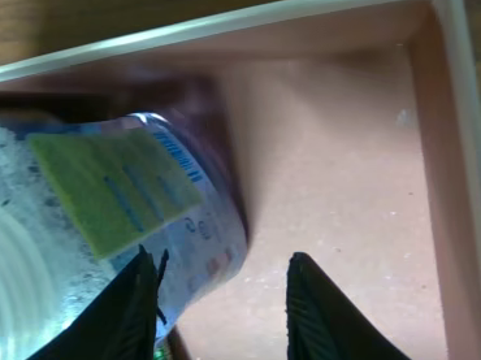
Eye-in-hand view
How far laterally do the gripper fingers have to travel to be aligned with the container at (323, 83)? Looks like 4.0 cm to the right.
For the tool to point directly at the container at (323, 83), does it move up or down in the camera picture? In the picture, up.
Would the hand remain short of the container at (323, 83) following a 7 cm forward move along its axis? yes
